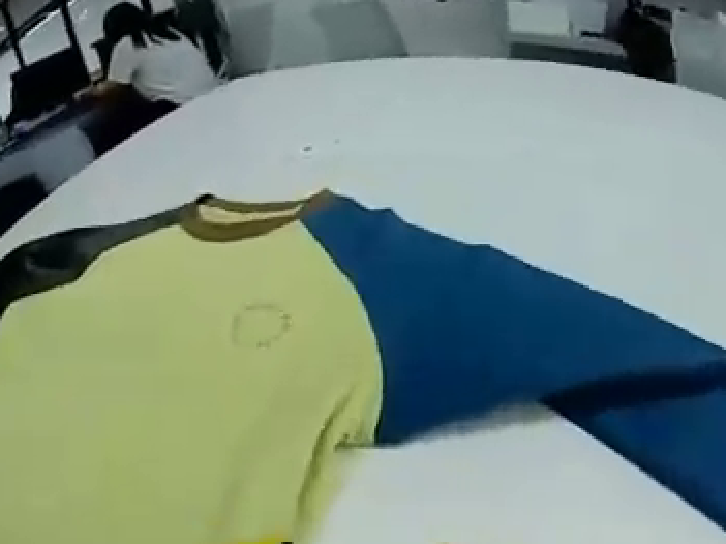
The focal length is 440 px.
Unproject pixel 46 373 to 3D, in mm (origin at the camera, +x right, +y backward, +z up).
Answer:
(-211, -230, -58)

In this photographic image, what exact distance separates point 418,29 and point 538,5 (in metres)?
0.862

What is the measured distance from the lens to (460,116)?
1.646 feet

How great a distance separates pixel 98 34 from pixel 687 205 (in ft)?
14.082

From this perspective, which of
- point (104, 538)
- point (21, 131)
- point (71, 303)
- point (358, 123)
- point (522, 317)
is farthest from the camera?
point (21, 131)

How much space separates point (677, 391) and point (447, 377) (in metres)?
0.114

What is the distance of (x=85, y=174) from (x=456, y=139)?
23.51 inches

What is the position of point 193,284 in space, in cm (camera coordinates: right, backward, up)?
(-11.2, -27.6, -0.6)

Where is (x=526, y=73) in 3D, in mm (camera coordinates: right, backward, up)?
(297, -711, 377)

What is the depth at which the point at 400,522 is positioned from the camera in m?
0.142

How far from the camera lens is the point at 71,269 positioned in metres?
0.326

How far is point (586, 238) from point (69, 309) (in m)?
0.379

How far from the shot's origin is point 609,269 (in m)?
0.244

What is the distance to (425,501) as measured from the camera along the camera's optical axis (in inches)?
5.80

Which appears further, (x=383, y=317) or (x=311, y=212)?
(x=311, y=212)

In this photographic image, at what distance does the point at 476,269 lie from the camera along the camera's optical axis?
0.247 meters

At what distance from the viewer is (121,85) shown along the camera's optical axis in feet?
5.275

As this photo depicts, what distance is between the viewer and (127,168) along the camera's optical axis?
1.893ft

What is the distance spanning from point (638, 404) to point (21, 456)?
0.327 meters

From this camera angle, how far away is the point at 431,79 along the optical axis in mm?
691

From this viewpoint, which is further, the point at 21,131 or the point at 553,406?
the point at 21,131

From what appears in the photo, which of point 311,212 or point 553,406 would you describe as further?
point 311,212

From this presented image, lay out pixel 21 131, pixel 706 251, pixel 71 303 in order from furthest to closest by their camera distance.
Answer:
1. pixel 21 131
2. pixel 71 303
3. pixel 706 251
